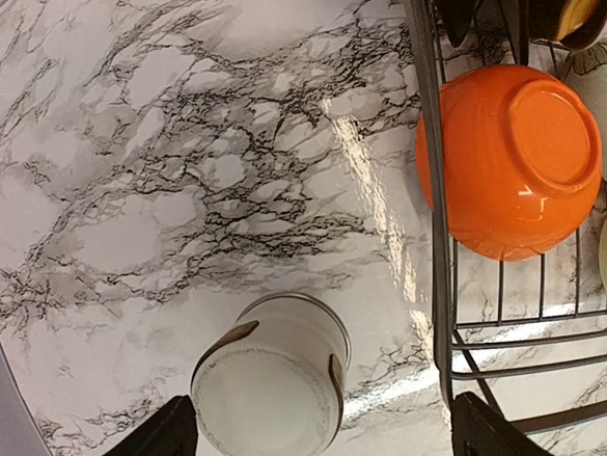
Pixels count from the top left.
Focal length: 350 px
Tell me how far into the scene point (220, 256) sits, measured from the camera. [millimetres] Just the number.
221
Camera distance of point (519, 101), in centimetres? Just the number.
13.1
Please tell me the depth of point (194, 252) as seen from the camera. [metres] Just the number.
0.223
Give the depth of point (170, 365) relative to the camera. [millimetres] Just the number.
225
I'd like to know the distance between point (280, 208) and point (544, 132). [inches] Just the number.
6.1
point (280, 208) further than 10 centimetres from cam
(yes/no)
yes
